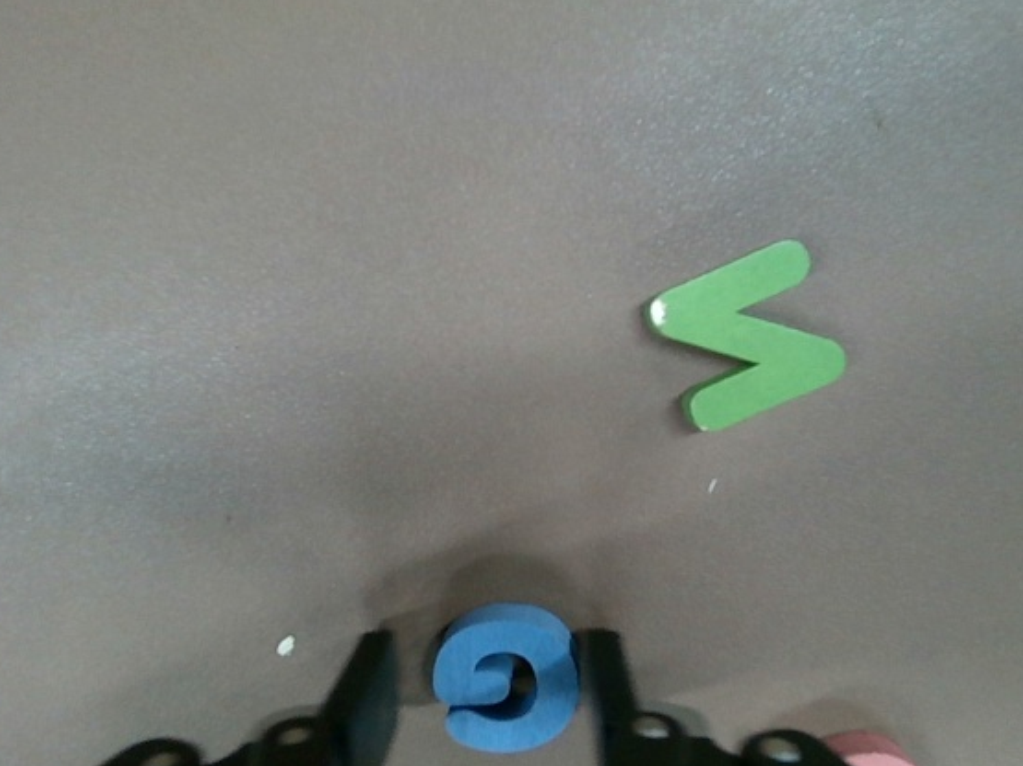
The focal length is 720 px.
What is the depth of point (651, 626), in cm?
15.7
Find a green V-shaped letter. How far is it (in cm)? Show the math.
Position in the image: (749, 337)
Edge pixels: (718, 268), (777, 405)
Apparent size = sqrt((777 - 718)^2 + (405 - 268)^2) = 149 px
Physical size: about 2.9 cm
Distance from the camera = focal length * physical size / apparent size = 720 * 2.9 / 149 = 14.0 cm
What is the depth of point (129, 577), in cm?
15.6
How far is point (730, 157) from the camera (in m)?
0.139
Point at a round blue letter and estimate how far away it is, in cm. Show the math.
Position in the image: (505, 678)
Edge pixels: (505, 604), (505, 752)
Apparent size = 752 - 604 = 148 px
Physical size: about 3.2 cm
Distance from the camera = focal length * physical size / apparent size = 720 * 3.2 / 148 = 15.6 cm
